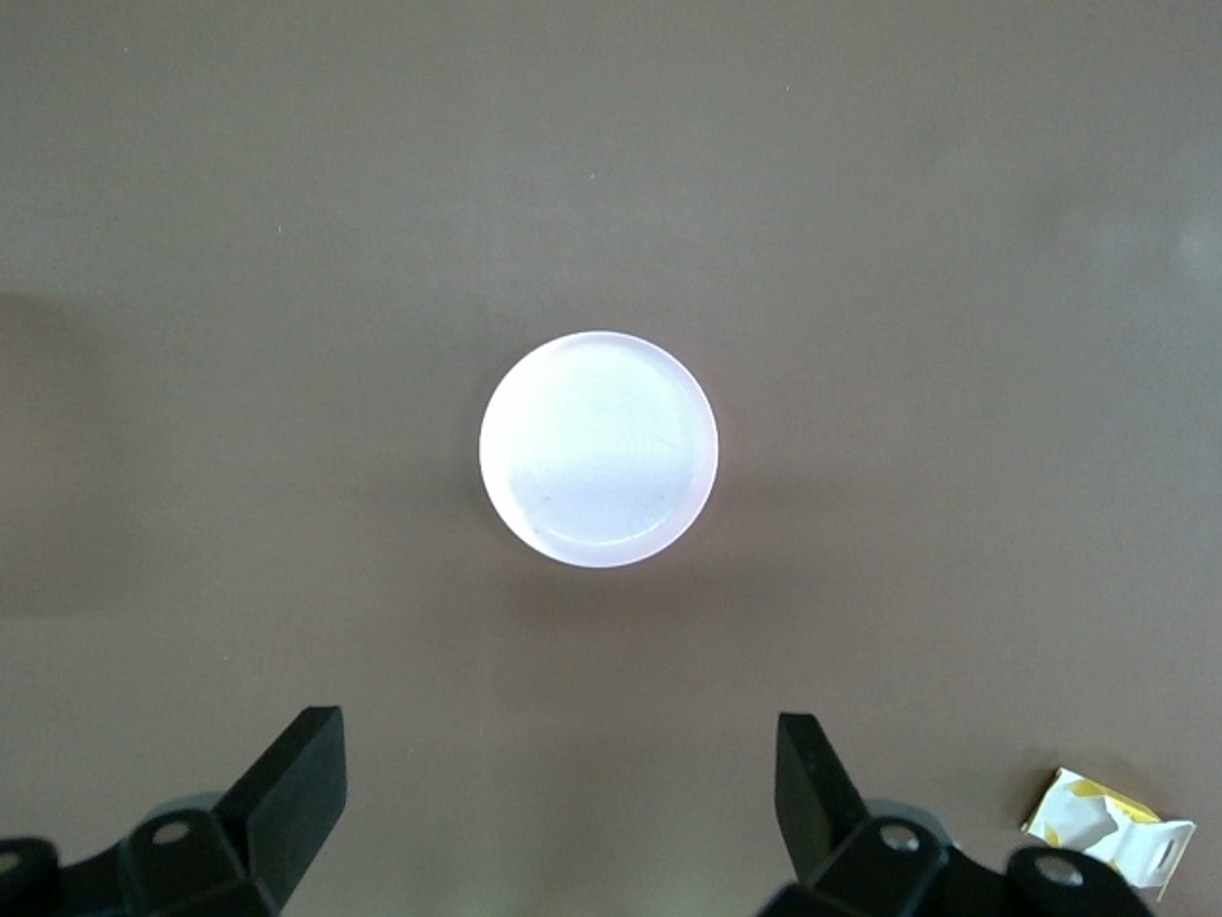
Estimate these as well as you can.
Looking at the plate at pixel [600, 428], how wide is it?
1: 18.4cm
2: 11.8cm

1: 18.4cm

How much distance separates the camera from the plate at pixel [600, 428]?
1: 58.4cm
2: 100.1cm

1: 58.4cm

